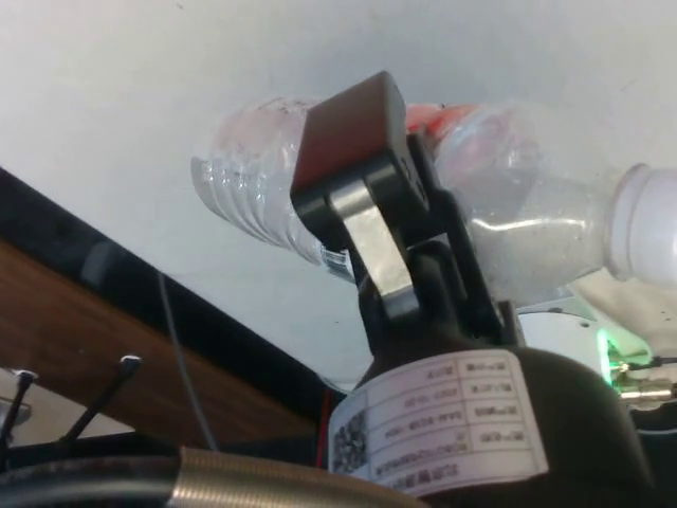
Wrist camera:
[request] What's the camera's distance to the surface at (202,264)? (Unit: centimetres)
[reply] The surface at (202,264) sits 72.3 centimetres from the camera.
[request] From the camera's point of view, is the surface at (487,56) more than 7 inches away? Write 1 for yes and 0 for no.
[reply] 1
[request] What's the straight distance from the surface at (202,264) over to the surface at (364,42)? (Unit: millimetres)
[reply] Between the surface at (202,264) and the surface at (364,42), the distance is 355 millimetres.
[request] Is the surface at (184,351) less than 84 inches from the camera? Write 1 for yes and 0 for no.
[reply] 1
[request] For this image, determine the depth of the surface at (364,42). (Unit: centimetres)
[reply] The estimated depth of the surface at (364,42) from the camera is 45.4 centimetres.
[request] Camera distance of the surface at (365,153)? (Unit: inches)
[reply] Measured from the camera, the surface at (365,153) is 7.1 inches away.
